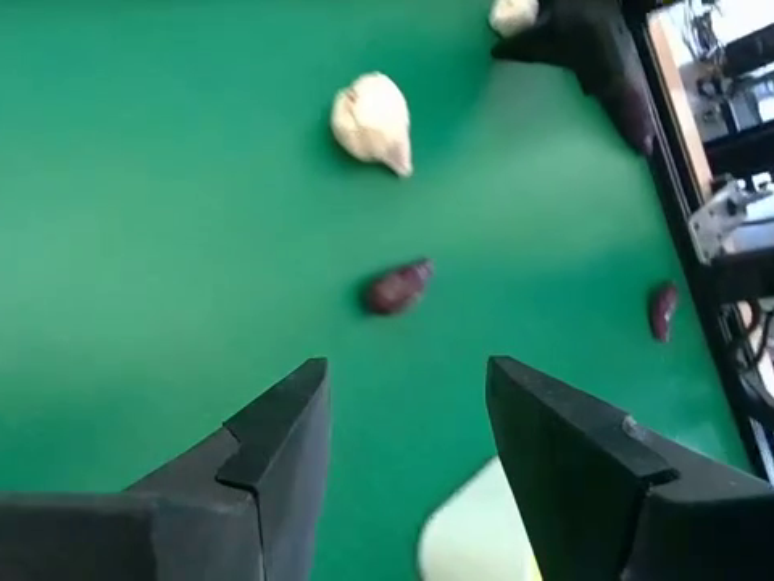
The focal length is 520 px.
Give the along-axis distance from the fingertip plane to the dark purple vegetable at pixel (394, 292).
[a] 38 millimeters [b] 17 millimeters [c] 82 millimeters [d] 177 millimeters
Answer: [d] 177 millimeters
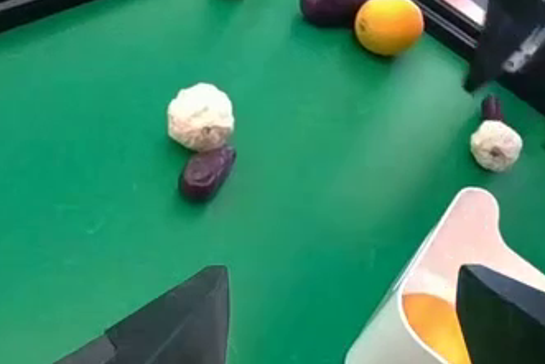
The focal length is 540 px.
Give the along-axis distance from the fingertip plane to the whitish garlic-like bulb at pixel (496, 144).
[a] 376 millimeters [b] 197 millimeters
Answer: [a] 376 millimeters
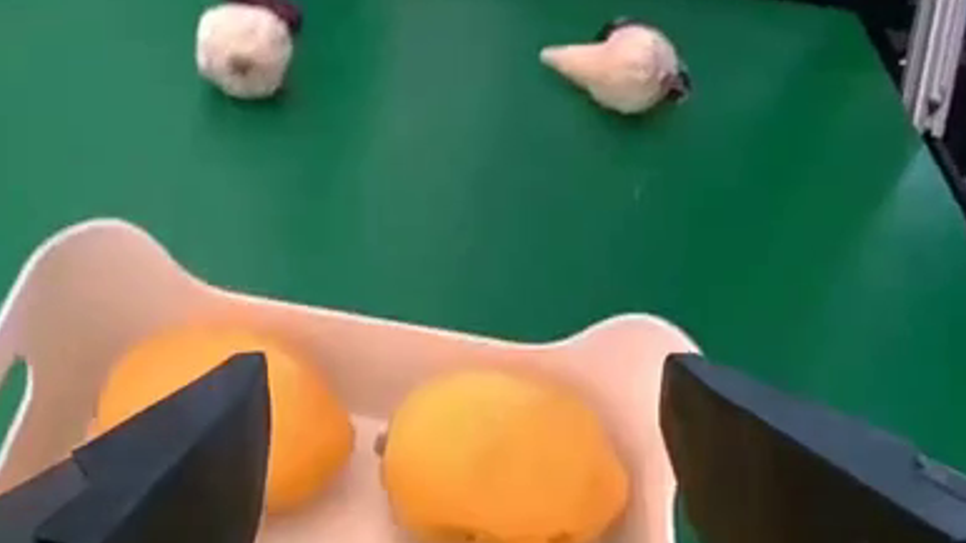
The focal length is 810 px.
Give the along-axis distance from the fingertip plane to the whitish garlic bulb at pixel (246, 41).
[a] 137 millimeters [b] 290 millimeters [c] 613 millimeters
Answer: [b] 290 millimeters
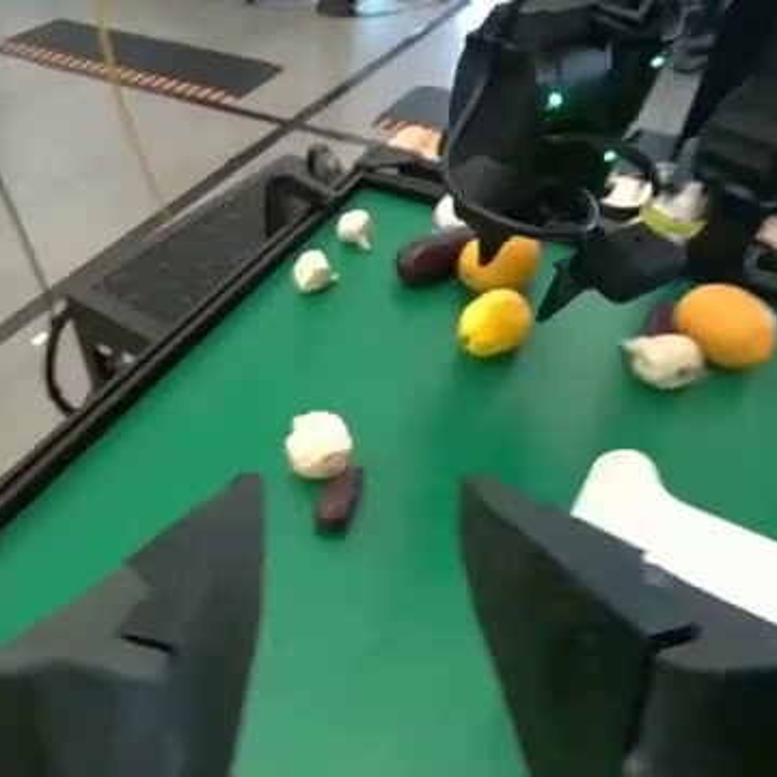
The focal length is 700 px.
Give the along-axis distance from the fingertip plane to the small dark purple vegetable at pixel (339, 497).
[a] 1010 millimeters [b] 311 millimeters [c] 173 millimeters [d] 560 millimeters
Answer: [b] 311 millimeters
